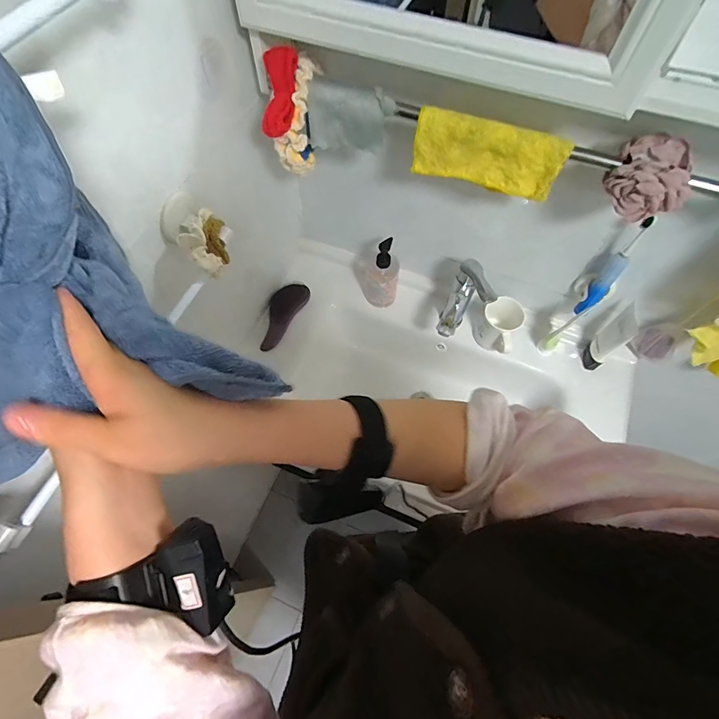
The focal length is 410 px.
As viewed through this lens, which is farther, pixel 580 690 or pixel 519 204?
pixel 519 204

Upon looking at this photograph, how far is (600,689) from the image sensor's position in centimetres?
15.8

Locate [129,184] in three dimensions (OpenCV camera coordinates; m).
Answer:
(-0.277, -0.211, 0.494)

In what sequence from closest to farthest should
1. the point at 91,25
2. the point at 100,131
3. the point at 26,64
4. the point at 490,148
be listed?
the point at 26,64 → the point at 91,25 → the point at 100,131 → the point at 490,148

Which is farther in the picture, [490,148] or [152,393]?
[490,148]

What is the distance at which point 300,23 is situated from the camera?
50.5 cm

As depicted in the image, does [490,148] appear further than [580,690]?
Yes

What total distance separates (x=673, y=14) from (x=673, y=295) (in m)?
0.479

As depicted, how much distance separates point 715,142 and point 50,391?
27.56 inches

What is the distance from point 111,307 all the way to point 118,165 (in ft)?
0.888

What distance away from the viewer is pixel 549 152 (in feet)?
1.733

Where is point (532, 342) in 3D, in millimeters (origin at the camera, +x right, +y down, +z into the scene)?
(384, -38, 915)

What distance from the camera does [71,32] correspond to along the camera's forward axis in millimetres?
365

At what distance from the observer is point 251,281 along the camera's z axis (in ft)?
2.883

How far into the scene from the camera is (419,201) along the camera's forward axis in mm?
823

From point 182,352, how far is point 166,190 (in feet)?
1.220

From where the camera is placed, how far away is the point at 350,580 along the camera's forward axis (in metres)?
0.436

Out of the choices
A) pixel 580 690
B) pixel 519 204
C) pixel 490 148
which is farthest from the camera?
pixel 519 204

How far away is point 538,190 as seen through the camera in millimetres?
574

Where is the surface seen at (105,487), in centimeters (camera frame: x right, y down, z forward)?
(-16.2, 8.1, 26.1)

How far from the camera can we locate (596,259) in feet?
2.500

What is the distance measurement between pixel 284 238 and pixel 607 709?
920 mm

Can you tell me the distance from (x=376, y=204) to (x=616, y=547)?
794mm
